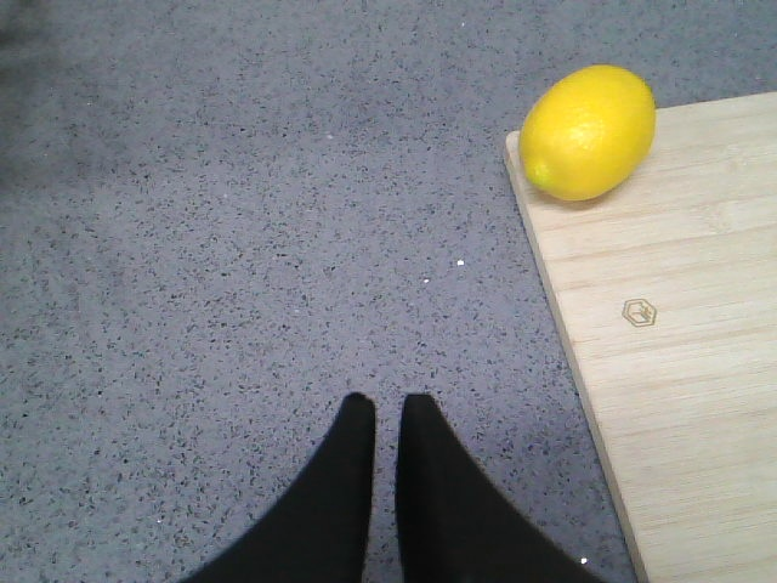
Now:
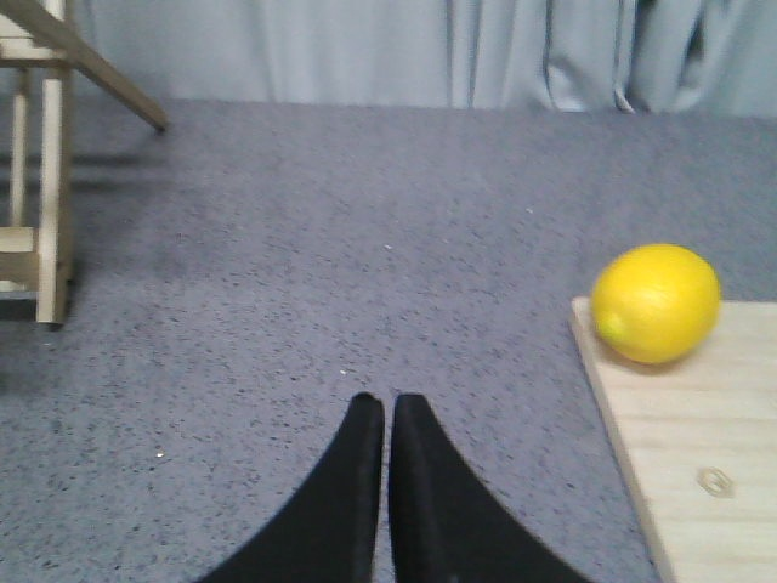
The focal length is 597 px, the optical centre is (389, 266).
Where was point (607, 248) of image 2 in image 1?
[547, 58]
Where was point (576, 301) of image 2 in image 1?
[509, 136]
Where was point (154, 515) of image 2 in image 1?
[111, 437]
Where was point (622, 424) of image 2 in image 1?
[554, 270]
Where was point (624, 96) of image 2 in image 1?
out of view
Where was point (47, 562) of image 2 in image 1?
[23, 499]
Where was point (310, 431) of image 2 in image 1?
[248, 327]
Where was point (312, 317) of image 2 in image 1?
[234, 201]
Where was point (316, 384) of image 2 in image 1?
[248, 276]
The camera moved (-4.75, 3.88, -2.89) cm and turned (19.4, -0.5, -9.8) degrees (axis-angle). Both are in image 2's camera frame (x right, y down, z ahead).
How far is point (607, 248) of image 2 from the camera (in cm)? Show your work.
In image 1: (547, 58)
Lens distortion: small
Without the rotation = (547, 58) rotated by (-19.4, 0.5, 9.8) degrees = (559, 295)
Disparity in x = 559 - 607 = -48 px
Pixels from centre = 559 - 389 = 170 px
Depth = (focal length · move right - pixels from centre · move ahead) / disparity = (597 · (-4.75) - 170 · (-2.89)) / (-48) = (-2835.75 - (-491.3)) / (-48) = -2344.45 / (-48) = 48.8 cm
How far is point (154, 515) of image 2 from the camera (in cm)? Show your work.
In image 1: (111, 437)
Lens distortion: small
Without the rotation = (111, 437) rotated by (-19.4, 0.5, 9.8) degrees = (26, 625)
Disparity in x = 26 - 154 = -128 px
Pixels from centre = 26 - 389 = -363 px
Depth = (focal length · move right - pixels from centre · move ahead) / disparity = (597 · (-4.75) - (-363) · (-2.89)) / (-128) = (-2835.75 - 1049.07) / (-128) = -3884.82 / (-128) = 30.4 cm
